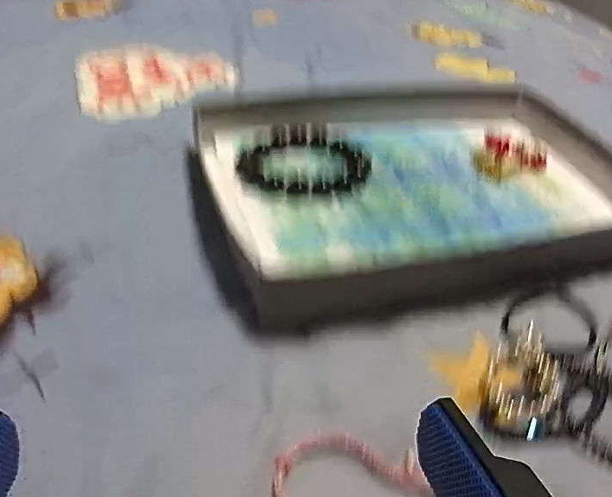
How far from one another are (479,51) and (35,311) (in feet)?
2.074

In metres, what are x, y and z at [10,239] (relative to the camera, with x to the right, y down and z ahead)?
(-0.165, -0.006, 0.267)

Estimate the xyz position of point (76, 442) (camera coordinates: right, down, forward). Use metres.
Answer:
(-0.083, 0.072, 0.175)

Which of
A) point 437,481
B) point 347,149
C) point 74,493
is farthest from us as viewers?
point 347,149

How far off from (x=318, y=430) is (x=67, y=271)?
5.82 inches

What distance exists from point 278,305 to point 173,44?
41.5cm

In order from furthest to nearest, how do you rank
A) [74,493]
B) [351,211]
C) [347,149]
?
1. [347,149]
2. [351,211]
3. [74,493]

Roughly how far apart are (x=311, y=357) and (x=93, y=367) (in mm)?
94

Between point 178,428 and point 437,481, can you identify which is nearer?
point 437,481

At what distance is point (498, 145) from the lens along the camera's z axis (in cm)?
41.3

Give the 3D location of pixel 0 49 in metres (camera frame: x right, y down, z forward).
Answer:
(-0.331, -0.229, 0.494)

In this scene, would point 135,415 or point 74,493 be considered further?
point 135,415

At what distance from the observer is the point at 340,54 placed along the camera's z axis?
56.2 centimetres

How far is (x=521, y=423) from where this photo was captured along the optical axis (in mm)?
220

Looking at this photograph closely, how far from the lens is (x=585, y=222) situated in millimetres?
344

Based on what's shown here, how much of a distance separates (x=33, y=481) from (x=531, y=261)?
25.6cm

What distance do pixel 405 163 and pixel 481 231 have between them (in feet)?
0.278

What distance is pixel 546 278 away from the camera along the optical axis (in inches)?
11.32

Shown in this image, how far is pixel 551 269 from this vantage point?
0.929 feet

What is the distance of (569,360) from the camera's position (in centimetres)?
24.9

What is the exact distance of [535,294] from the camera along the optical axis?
10.99 inches

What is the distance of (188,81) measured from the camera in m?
0.458

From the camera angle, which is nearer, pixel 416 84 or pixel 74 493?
pixel 74 493
